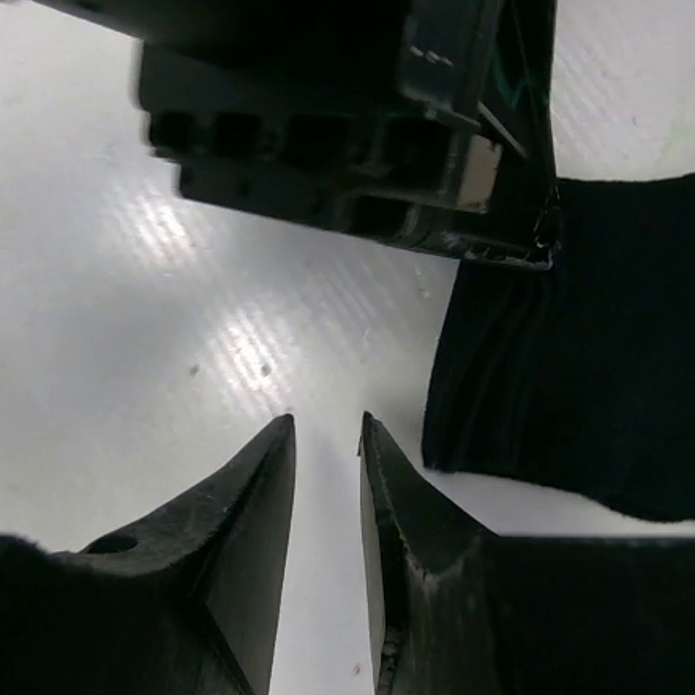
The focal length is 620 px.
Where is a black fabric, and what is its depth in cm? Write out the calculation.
Position in the image: (656, 376)
Opposite edges: (631, 184), (631, 514)
Apparent size = 514 − 184 = 330 px
True size ≈ 9.5 cm
Distance from the camera = focal length × true size ÷ apparent size = 620 × 9.5 ÷ 330 = 17.8 cm
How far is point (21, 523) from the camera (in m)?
0.212
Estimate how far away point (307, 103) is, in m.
0.086
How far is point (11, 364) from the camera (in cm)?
21.1
